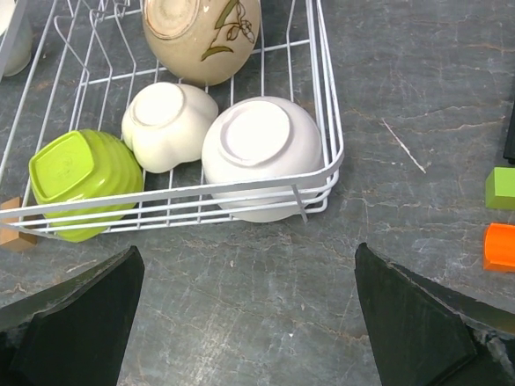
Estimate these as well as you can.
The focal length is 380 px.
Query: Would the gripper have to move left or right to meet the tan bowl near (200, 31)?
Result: left
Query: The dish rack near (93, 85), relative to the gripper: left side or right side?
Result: left
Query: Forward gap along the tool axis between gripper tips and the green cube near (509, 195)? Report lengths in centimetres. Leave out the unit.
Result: 10.6
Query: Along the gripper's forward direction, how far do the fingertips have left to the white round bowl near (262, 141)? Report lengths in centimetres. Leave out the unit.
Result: 14.4
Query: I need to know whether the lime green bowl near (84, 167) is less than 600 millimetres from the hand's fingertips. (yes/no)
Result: Yes
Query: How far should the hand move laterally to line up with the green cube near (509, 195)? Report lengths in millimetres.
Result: 194 right
